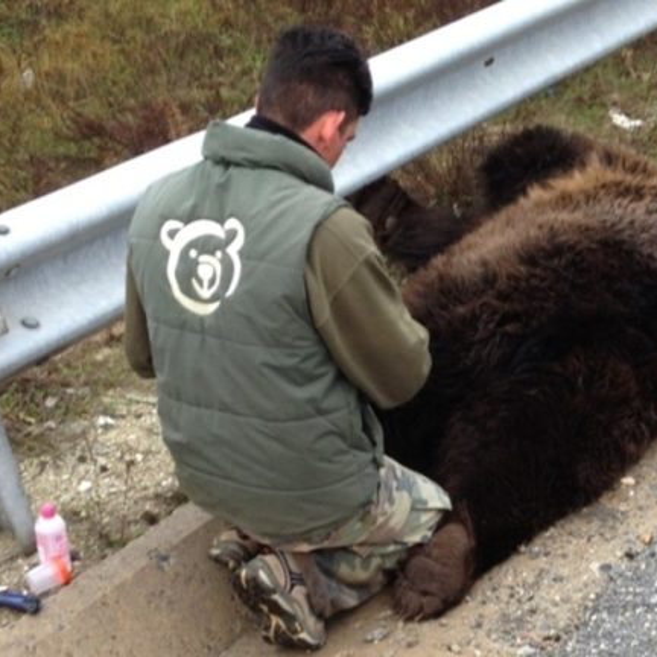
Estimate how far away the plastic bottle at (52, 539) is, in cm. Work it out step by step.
Opposite edges: (47, 502), (57, 565)
True size ≈ 17.7 cm
Apparent size = √((57 − 47)² + (565 − 502)²) = 64 px
Focal length ≈ 1410 px
Depth = focal length × true size ÷ apparent size = 1410 × 17.7 ÷ 64 = 390.0 cm
